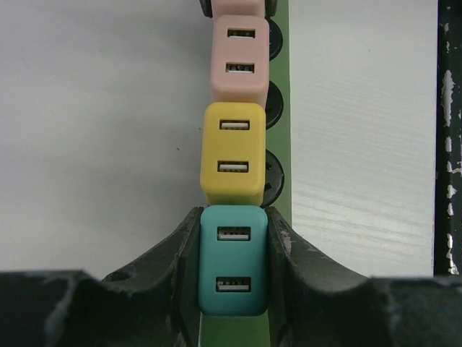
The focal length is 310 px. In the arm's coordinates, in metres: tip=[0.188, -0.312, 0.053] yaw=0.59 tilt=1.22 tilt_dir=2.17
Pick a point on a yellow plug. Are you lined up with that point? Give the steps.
Yellow plug: pixel (233, 165)
Where the gripper would land, going straight down: (235, 213)
Gap right in the picture ≈ 0.000 m
Gap up in the picture ≈ 0.013 m
Picture right, in the arm's axes = (cos(yaw), sin(yaw)) = (cos(0.59), sin(0.59)) = (0.831, 0.556)
Picture up, in the arm's axes = (-sin(yaw), cos(yaw)) = (-0.556, 0.831)
Move = gap right * picture right + gap up * picture up = 0.000 * (0.831, 0.556) + 0.013 * (-0.556, 0.831) = (-0.007, 0.011) m
Target = tip + move = (0.188, -0.312) + (-0.007, 0.011) = (0.181, -0.301) m
Length of the move = sqrt((-0.007)^2 + 0.011^2) = 0.013 m
Lined up (within 0.02 m)? 0.013 < 0.02, so yes
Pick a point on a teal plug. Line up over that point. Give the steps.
Teal plug: pixel (233, 287)
Where the gripper would land, going straight down: (235, 213)
Gap right in the picture ≈ 0.000 m
Gap up in the picture ≈ -0.032 m
Picture right, in the arm's axes = (cos(yaw), sin(yaw)) = (cos(0.59), sin(0.59)) = (0.831, 0.556)
Picture up, in the arm's axes = (-sin(yaw), cos(yaw)) = (-0.556, 0.831)
Move = gap right * picture right + gap up * picture up = 0.000 * (0.831, 0.556) + (-0.032) * (-0.556, 0.831) = (0.018, -0.027) m
Target = tip + move = (0.188, -0.312) + (0.018, -0.027) = (0.206, -0.339) m
Length of the move = sqrt(0.018^2 + (-0.027)^2) = 0.032 m
Lined up already (within 0.02 m)? 0.032 >= 0.02, so no
